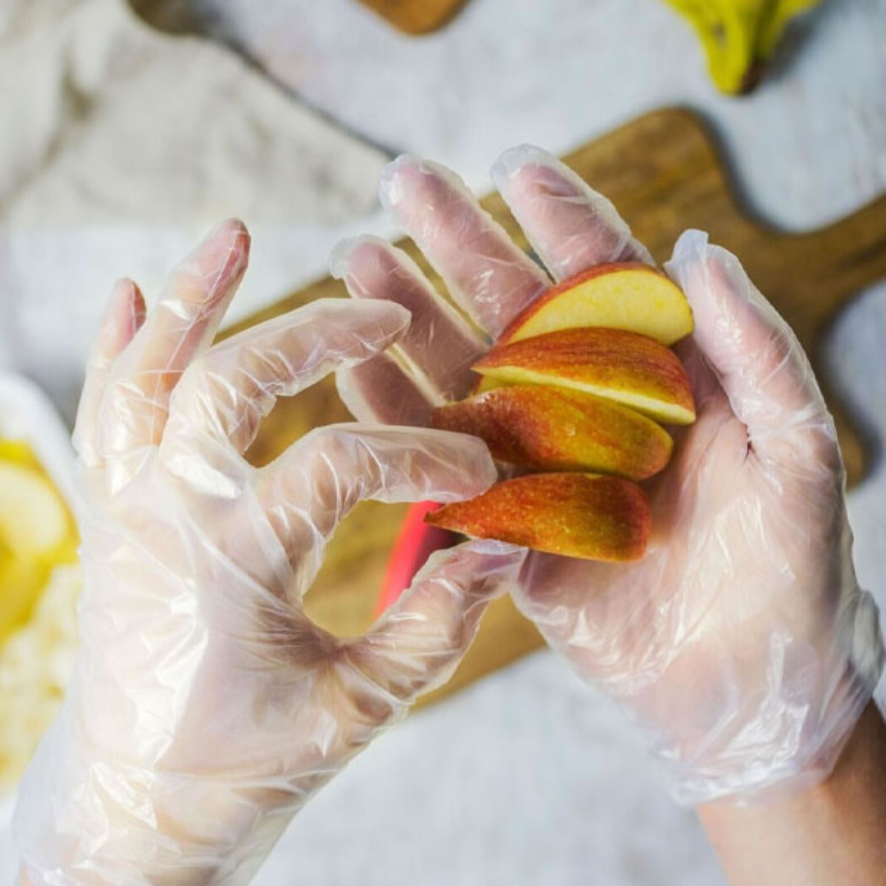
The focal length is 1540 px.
the apple slice at pixel x=558, y=430 span: 2.8 inches
the disposable plastic glove at pixel x=228, y=588 grip opening: 4.2 inches
the apple slice at pixel x=558, y=430 width across: 0.9 inches
camera range to the apple slice at pixel x=558, y=430: 17.6 inches
the disposable plastic glove at pixel x=228, y=588 range from camera: 16.4 inches
